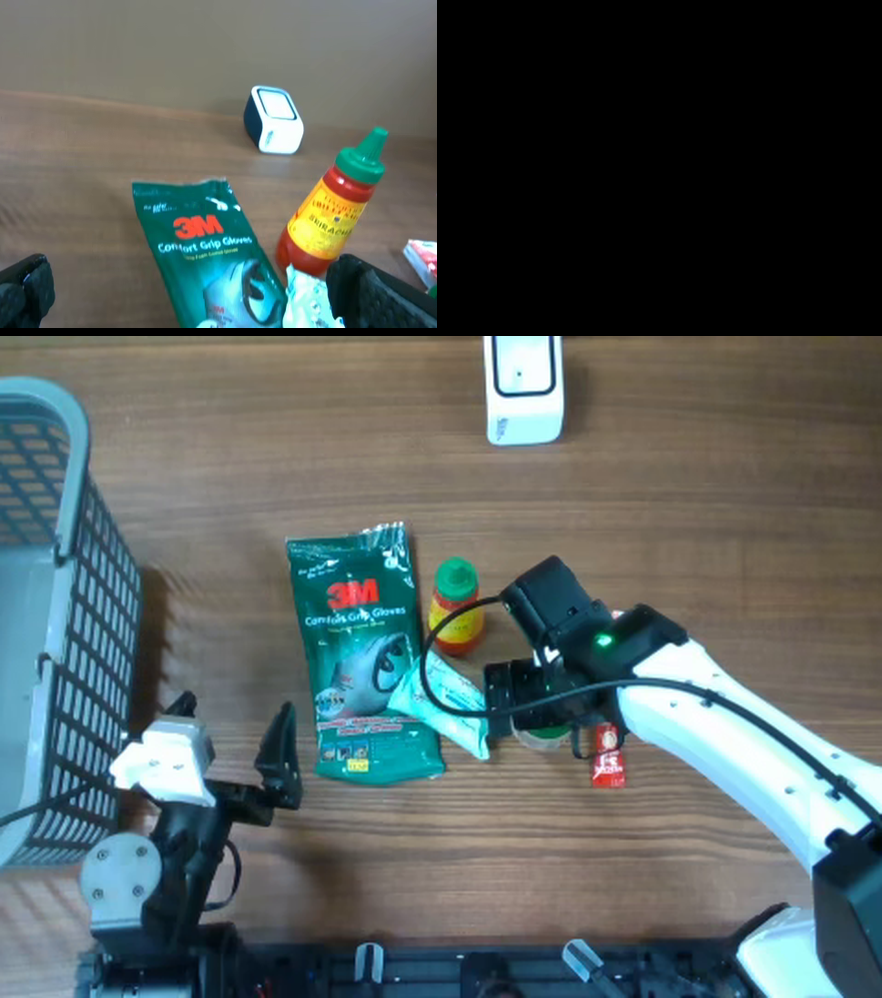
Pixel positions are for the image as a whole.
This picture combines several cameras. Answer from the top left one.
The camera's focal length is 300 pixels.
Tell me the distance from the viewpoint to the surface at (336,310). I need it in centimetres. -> About 9.8 cm.
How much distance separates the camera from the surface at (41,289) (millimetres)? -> About 85 mm.
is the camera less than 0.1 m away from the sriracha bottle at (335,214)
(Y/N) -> N.
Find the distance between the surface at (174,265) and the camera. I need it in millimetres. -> About 288 mm.
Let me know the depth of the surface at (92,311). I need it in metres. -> About 0.252 m.
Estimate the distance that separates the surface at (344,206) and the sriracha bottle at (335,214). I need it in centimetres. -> About 1.2 cm.
